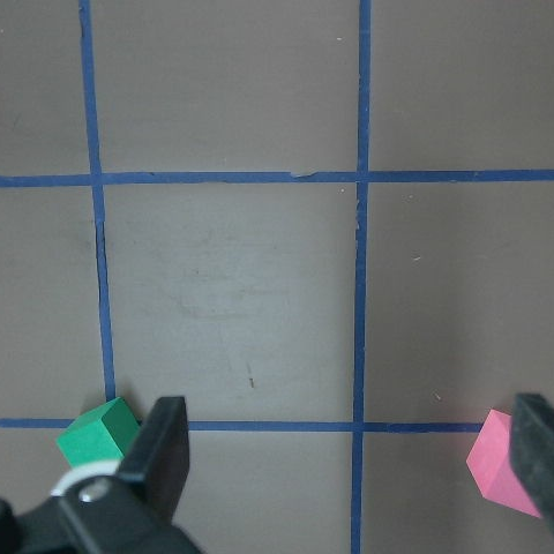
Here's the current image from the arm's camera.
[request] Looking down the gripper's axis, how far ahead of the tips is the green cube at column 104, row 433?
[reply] About 28.4cm
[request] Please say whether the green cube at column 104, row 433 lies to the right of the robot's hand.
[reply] No
